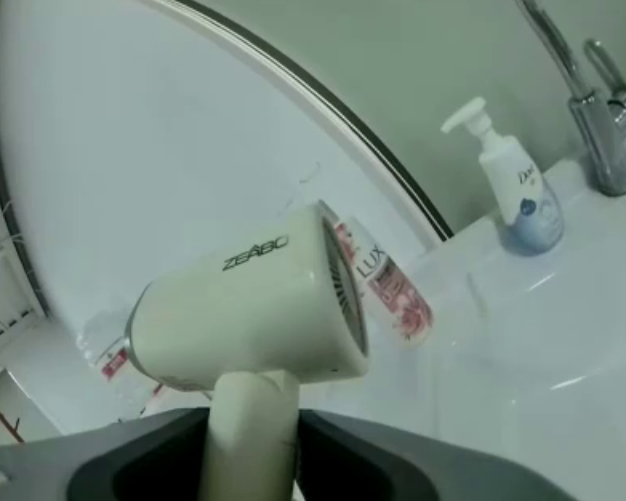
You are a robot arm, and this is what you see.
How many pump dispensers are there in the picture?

There is one pump dispenser.

Where along the depth axis is the spot at pixel [61, 332], counting from the camera? Use mm.

2115 mm

The spot at pixel [156, 338] vs the spot at pixel [458, 314]: is the first one farther from the camera?

no

For this image, determine the depth of the handle at [247, 440]. Use mm.

65 mm

what depth is the spot at pixel [170, 215] at
Use mm.

490 mm

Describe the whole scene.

A gripper with dark pads holds a small appliance by its handle in what looks like a bathroom. Behind it are toiletries, including a pump bottle and a pink-and-white bottle, around a white sink with a metal faucet. The wall is a pale grey-green, and the view is tilted.

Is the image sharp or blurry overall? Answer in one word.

Blurry

